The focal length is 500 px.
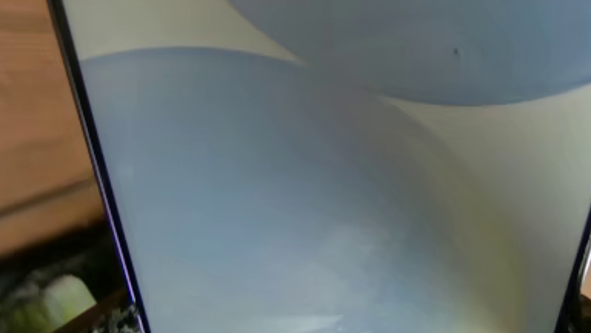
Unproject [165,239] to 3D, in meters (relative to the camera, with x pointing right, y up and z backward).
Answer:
(-0.020, -0.011, -0.082)

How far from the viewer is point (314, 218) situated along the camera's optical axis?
0.255 feet

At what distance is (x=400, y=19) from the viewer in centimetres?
6.0

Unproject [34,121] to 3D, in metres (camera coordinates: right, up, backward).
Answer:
(-0.149, 0.027, -0.307)

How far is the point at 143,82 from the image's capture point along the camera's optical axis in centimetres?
7.0

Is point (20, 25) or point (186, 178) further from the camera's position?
point (20, 25)

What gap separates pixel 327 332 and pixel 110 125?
0.162 feet

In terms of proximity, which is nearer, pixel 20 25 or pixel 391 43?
pixel 391 43

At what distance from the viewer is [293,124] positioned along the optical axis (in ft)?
0.23

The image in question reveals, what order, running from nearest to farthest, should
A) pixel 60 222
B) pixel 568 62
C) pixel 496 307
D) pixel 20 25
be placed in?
pixel 568 62
pixel 496 307
pixel 20 25
pixel 60 222

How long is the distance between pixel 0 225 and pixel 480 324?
0.42m

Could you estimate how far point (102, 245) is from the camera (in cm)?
55.8

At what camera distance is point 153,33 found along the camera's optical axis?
6.7cm

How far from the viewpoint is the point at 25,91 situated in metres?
0.27

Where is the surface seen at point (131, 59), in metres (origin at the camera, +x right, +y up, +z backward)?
(-0.022, 0.014, -0.069)

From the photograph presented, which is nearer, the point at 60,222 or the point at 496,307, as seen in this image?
the point at 496,307

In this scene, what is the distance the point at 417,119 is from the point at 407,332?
40 mm

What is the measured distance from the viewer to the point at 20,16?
22.2 cm

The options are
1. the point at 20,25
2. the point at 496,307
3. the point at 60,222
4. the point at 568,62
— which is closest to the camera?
the point at 568,62

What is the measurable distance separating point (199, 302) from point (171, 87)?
0.125ft

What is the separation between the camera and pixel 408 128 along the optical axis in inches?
2.68
